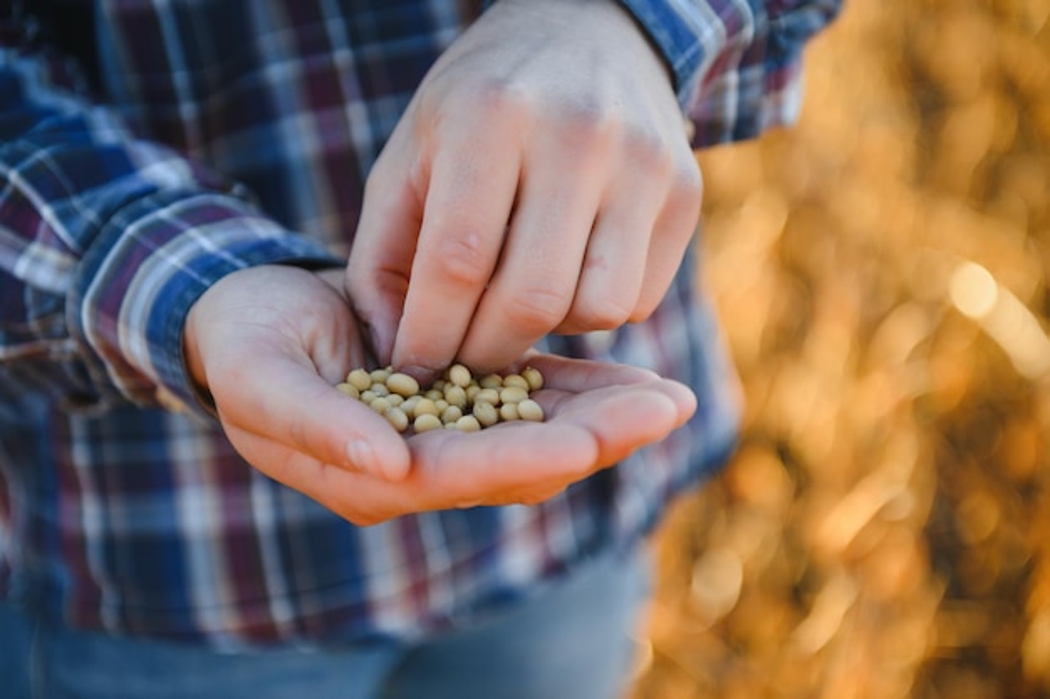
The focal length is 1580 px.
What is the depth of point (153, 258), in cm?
56.0
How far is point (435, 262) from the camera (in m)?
0.50
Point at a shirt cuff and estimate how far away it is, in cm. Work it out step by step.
Position in the image: (168, 285)
Edges: (91, 372), (249, 205)
Span in the image = √((249 − 91)² + (372 − 205)²) = 230 px
Real span ≈ 8.2 cm
Depth = focal length × real span ÷ span in the image = 1580 × 8.2 ÷ 230 = 56.3 cm
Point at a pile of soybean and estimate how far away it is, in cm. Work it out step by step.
Position in the image: (447, 398)
Edges: (336, 386), (542, 408)
Span in the image = √((542 − 336)² + (408 − 386)²) = 207 px
Real span ≈ 7.1 cm
Depth = focal length × real span ÷ span in the image = 1580 × 7.1 ÷ 207 = 54.2 cm
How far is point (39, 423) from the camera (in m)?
0.65
